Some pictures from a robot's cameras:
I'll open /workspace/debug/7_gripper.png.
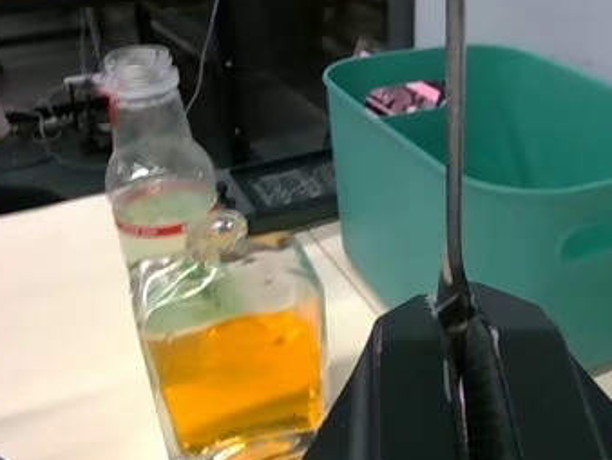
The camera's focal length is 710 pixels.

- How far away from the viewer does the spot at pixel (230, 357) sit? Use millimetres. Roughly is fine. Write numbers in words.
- Three hundred fifty-four millimetres
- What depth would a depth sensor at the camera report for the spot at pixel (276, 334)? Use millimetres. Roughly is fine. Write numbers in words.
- Three hundred fifty-three millimetres
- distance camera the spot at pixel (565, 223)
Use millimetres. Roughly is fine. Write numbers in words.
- Three hundred fifty-two millimetres
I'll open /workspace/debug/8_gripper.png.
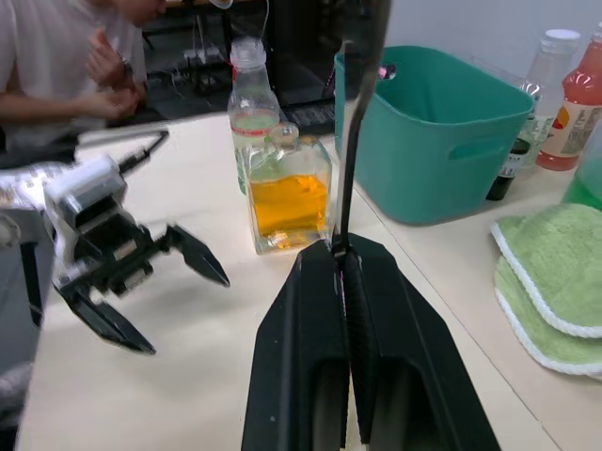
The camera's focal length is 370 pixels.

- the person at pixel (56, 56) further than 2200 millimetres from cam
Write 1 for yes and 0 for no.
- 0
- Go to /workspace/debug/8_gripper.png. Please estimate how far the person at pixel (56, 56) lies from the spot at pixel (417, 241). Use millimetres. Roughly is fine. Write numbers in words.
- Nine hundred sixty-five millimetres
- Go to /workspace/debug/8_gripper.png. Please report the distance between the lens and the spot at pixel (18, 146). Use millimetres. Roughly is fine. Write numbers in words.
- Nine hundred nineteen millimetres
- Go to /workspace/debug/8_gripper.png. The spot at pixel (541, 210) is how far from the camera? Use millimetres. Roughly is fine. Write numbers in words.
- Four hundred eleven millimetres
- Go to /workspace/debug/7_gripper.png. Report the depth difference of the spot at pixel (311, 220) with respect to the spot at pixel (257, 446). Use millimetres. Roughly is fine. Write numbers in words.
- Two hundred forty-two millimetres
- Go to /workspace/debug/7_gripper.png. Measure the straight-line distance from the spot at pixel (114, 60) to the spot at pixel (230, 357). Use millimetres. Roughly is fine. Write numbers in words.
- One hundred eighty-one millimetres
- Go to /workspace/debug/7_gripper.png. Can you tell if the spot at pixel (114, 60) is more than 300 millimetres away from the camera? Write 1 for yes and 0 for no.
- 1
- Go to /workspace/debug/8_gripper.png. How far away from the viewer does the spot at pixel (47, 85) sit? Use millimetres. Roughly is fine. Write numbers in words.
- Nine hundred nineteen millimetres
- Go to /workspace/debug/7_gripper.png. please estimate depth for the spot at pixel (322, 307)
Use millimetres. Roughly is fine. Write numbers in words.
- Three hundred fifty-eight millimetres
